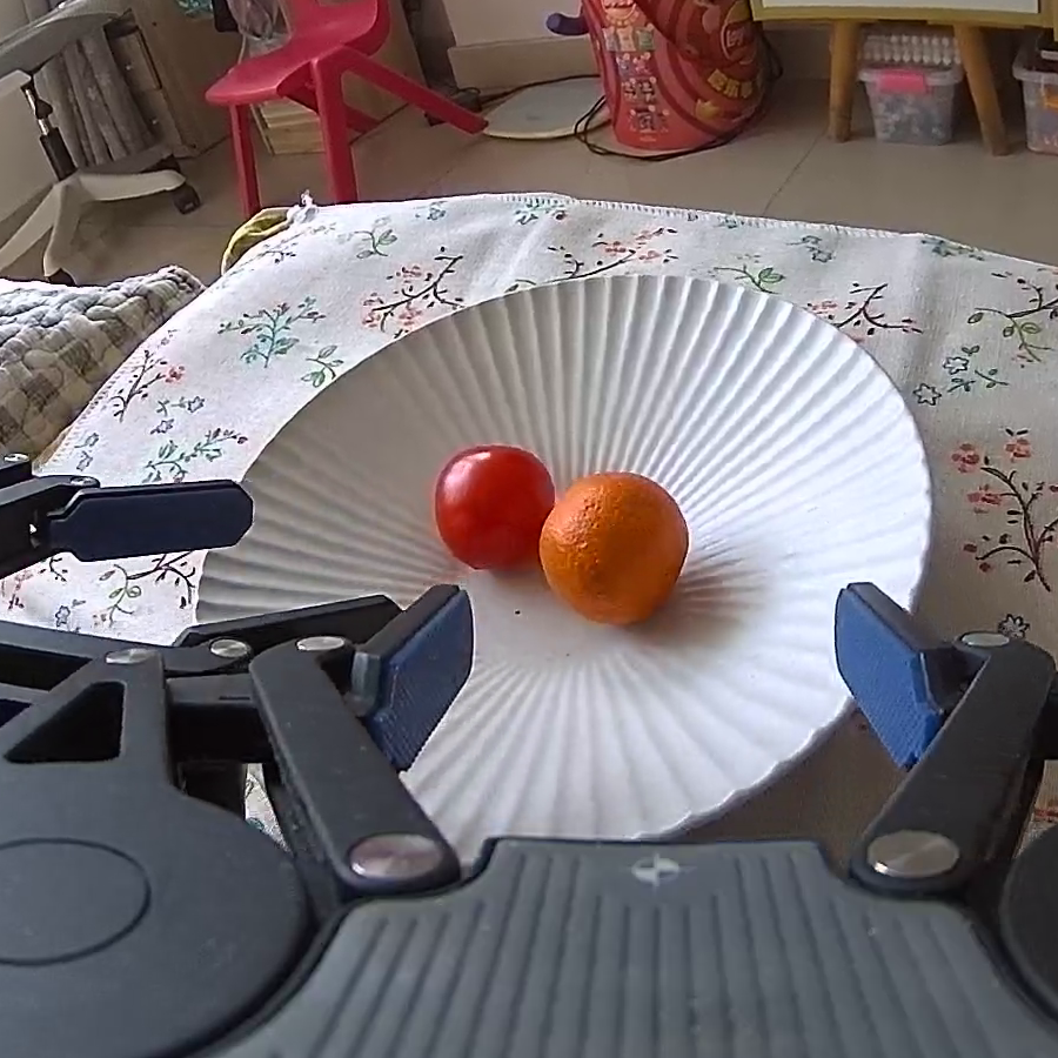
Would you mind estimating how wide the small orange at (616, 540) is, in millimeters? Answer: 38 millimeters
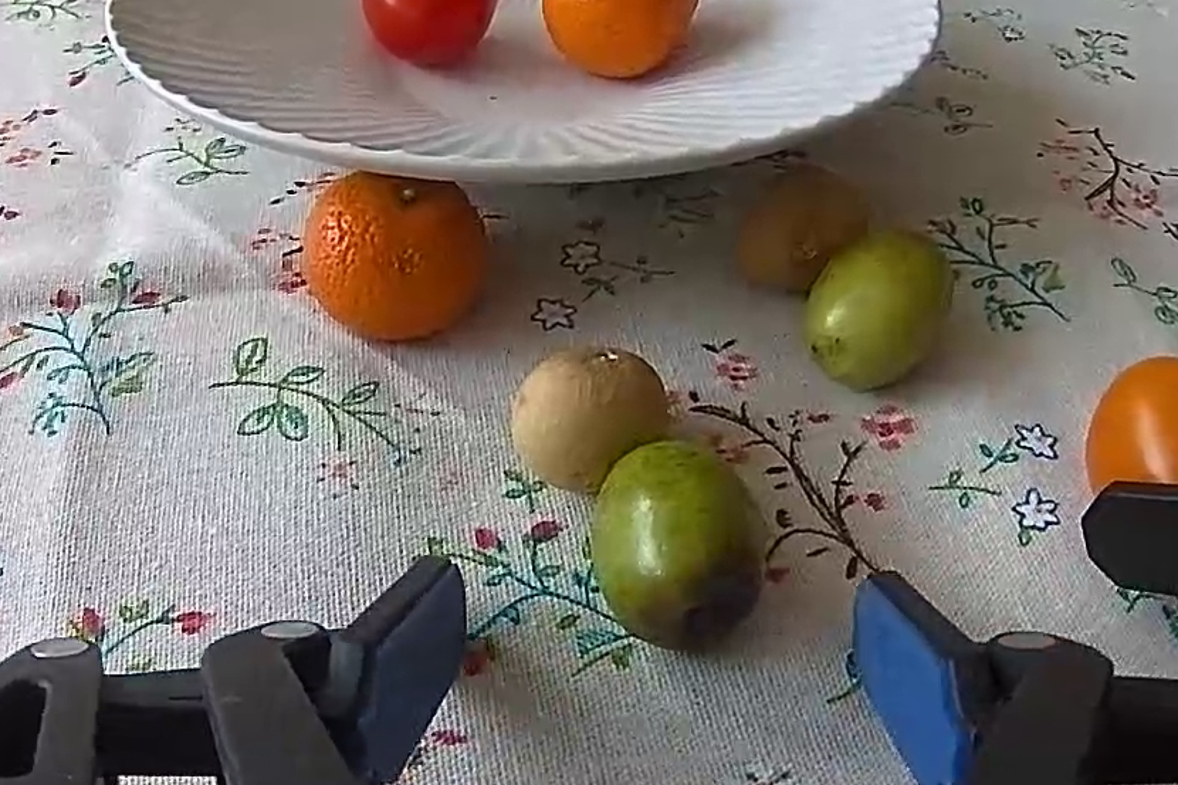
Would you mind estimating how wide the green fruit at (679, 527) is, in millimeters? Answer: 26 millimeters
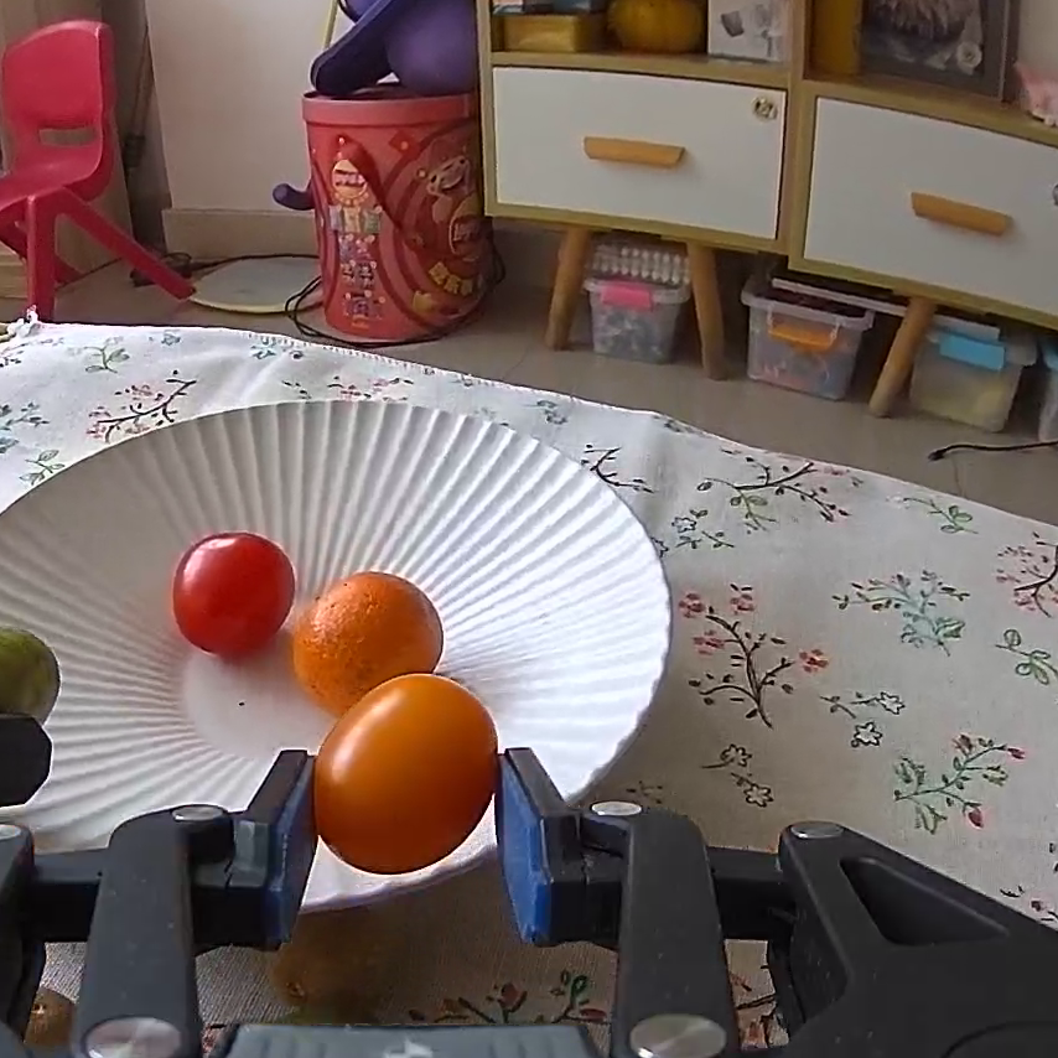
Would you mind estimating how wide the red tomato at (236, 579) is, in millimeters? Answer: 37 millimeters
